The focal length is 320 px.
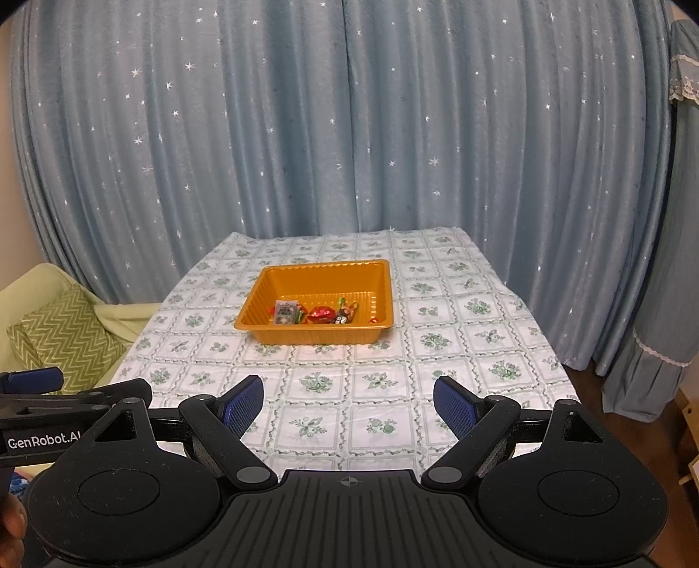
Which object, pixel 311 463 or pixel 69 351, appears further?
pixel 69 351

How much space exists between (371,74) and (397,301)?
2.193ft

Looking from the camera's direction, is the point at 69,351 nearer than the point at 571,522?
No

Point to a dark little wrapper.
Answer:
(342,316)

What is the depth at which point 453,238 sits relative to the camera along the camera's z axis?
0.92 m

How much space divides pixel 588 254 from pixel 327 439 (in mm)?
1301

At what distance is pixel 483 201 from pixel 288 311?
31.55 inches

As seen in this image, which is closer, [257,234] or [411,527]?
[411,527]

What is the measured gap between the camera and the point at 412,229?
1062 millimetres

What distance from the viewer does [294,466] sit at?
1.239 ft

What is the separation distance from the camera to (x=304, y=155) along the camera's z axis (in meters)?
0.99

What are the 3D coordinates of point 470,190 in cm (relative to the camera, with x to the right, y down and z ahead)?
(40.0, -36.7, 98.3)

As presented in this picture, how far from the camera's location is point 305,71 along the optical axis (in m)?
0.79

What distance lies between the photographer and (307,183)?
1.04 metres

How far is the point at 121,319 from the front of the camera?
1.13 metres

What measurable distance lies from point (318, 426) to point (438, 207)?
0.80 metres

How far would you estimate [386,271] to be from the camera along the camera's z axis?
64.3 cm

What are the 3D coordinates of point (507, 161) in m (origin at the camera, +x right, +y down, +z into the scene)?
(0.533, -0.473, 0.931)
